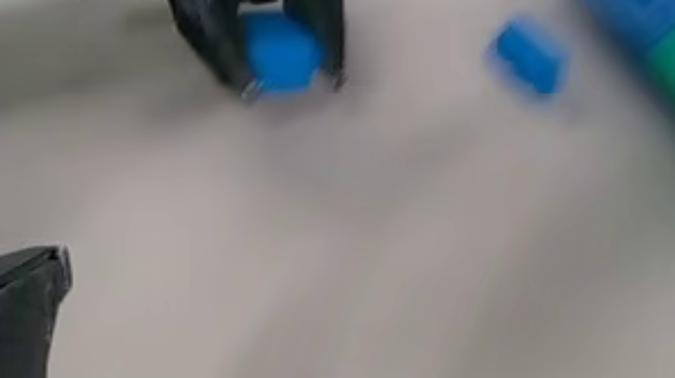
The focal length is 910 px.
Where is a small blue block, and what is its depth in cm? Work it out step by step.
Pixel: (525, 48)
Opposite edges: (505, 28), (563, 86)
Apparent span = √((563 − 505)² + (86 − 28)²) = 82 px
True span ≈ 3.0 cm
Depth = focal length × true span / apparent span = 910 × 3.0 / 82 = 33.3 cm
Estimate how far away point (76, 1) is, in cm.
35.6
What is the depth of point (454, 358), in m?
0.22
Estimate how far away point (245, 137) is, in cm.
28.6
